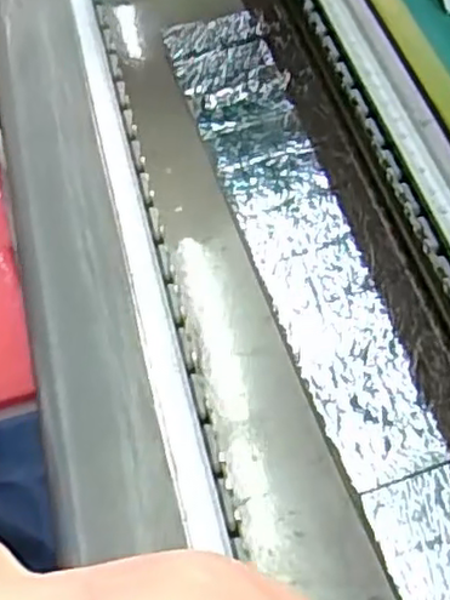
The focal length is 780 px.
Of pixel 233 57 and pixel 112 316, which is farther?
pixel 233 57

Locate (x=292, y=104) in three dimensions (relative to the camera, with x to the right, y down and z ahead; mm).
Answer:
(41, -117, 462)

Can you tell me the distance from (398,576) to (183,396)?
0.131 meters

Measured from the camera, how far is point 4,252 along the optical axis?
64.2 cm

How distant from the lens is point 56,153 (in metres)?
0.320

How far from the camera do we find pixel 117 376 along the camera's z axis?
25.8 centimetres

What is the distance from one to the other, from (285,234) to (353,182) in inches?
2.06

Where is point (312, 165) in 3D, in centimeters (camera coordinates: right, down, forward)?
(5.0, -7.7, 43.8)

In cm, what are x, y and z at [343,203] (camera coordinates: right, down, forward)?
(6.6, -5.4, 42.6)

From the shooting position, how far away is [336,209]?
0.418 m

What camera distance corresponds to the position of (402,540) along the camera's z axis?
325 millimetres

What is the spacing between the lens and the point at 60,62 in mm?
339

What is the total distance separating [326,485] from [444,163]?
0.149 meters

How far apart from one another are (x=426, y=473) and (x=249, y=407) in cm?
8.7

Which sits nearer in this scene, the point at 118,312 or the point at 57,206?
the point at 118,312

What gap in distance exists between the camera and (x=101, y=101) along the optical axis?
13.14 inches

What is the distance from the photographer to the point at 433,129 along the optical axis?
0.987 ft

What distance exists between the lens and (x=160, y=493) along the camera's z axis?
0.233 m

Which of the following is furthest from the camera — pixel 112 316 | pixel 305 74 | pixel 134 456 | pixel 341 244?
pixel 305 74

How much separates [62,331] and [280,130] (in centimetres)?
23.1

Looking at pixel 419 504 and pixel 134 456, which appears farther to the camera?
pixel 419 504

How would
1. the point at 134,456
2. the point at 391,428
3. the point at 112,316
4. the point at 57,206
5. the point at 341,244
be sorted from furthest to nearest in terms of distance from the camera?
1. the point at 341,244
2. the point at 391,428
3. the point at 57,206
4. the point at 112,316
5. the point at 134,456

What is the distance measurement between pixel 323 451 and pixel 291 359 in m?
0.047
